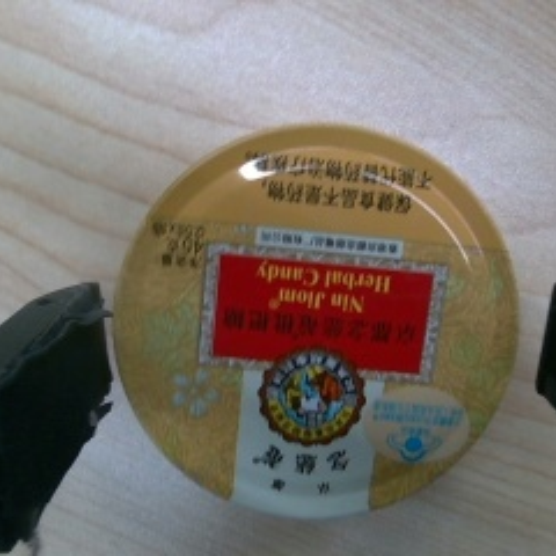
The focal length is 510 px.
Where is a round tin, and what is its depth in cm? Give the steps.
Pixel: (318, 295)
Edge pixels: (116, 320), (515, 320)
Apparent size = 515 − 116 = 399 px
Actual size ≈ 6.8 cm
Distance from the camera = focal length × actual size ÷ apparent size = 510 × 6.8 ÷ 399 = 8.7 cm
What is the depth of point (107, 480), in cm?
11.4
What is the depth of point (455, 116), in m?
0.104
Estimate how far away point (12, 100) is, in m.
0.101
